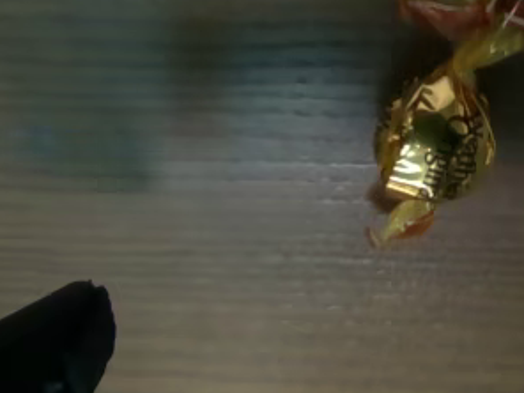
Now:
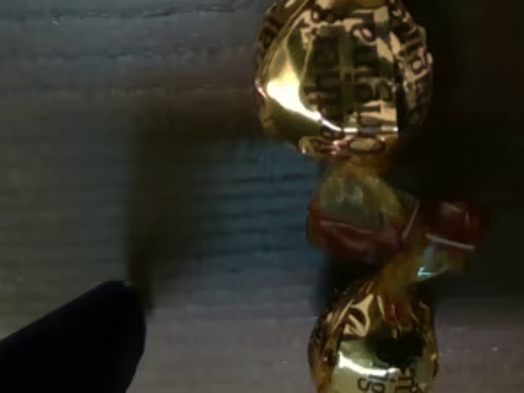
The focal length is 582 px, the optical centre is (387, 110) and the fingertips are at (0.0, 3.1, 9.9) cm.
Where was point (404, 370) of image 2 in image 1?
[468, 147]
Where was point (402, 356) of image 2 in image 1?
[466, 135]
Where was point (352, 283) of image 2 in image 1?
[422, 72]
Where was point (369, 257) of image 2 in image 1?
[449, 35]
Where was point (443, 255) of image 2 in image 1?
[516, 37]
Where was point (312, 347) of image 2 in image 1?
[379, 135]
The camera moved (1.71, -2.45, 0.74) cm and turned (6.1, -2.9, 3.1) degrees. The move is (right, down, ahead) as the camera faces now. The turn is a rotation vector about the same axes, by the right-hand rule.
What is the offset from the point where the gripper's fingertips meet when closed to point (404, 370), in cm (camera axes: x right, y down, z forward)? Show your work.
Match in image 1: (468, 147)
Lens distortion: small
Corrected for the turn = (468, 147) rotated by (-6.1, 2.9, -3.1) degrees = (503, 205)
Shift in y = 205 - 370 = -165 px
Pixels from centre = 205 - 110 = 95 px
Depth = (focal length × move down - pixels from centre × move ahead) / shift = (582 × (-2.45) - 95 × 0.74) / (-165) = (-1425.9 - 70.3) / (-165) = -1496.2 / (-165) = 9.1 cm
Right of the camera = (x - centre x) × depth / focal length = (404 - 387) × 9.1 / 582 = 0.3 cm
Down from the camera = (y - centre y) × depth / focal length = (370 - 110) × 9.1 / 582 = 4.1 cm
Offset = (right, down, depth) - fingertips = (0.3, 4.1, 9.1) - (0.0, 3.1, 9.9) = (0.3, 1.0, -0.8) cm
Between the fingers? yes
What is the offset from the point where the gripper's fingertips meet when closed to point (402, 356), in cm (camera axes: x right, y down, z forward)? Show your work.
Match in image 1: (466, 135)
Lens distortion: small
Corrected for the turn = (466, 135) rotated by (-6.1, 2.9, -3.1) degrees = (500, 193)
Shift in y = 193 - 356 = -163 px
Pixels from centre = 193 - 110 = 83 px
Depth = (focal length × move down - pixels from centre × move ahead) / shift = (582 × (-2.45) - 83 × 0.74) / (-163) = (-1425.9 - 61.42) / (-163) = -1487.32 / (-163) = 9.1 cm
Right of the camera = (x - centre x) × depth / focal length = (402 - 387) × 9.1 / 582 = 0.2 cm
Down from the camera = (y - centre y) × depth / focal length = (356 - 110) × 9.1 / 582 = 3.8 cm
Offset = (right, down, depth) - fingertips = (0.2, 3.8, 9.1) - (0.0, 3.1, 9.9) = (0.2, 0.7, -0.8) cm
Between the fingers? yes
